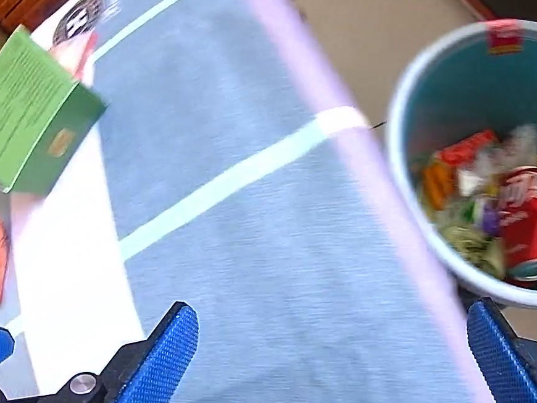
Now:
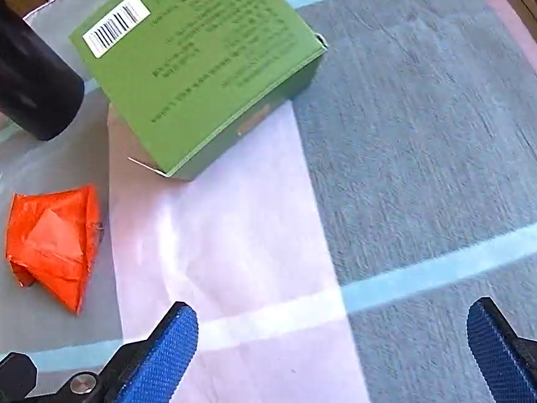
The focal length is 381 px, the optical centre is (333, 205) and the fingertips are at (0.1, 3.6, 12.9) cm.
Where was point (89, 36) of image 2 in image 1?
out of view
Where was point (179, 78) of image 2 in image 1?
[6, 130]
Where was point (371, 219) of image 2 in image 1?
[133, 189]
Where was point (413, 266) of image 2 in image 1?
[157, 218]
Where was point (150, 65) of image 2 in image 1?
out of view
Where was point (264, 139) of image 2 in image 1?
[82, 152]
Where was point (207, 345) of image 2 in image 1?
[58, 302]
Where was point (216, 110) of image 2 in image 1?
[24, 144]
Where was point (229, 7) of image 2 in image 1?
[24, 78]
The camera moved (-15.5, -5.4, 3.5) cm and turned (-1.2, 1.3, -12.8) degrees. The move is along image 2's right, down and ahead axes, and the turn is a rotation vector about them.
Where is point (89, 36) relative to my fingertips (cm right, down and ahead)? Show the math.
Same point in image 1: out of view, so can't triangulate
Depth ≈ 14.7 cm
Right of the camera ≈ -12.1 cm
Down from the camera ≈ -8.3 cm
From the fingertips = (right, down, depth) - fingertips = (-12.1, -8.3, 14.7) - (0.1, 3.6, 12.9) = (-12.2, -11.9, 1.8) cm
Between the fingers? no
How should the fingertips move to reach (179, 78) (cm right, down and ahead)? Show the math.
Same point in image 1: (6, 130)
Lens distortion: too large to triangulate
Depth ≈ 15.5 cm
Right of the camera ≈ -6.9 cm
Down from the camera ≈ -5.7 cm
From the fingertips = (right, down, depth) - fingertips = (-6.9, -5.7, 15.5) - (0.1, 3.6, 12.9) = (-7.0, -9.3, 2.6) cm
Between the fingers? no
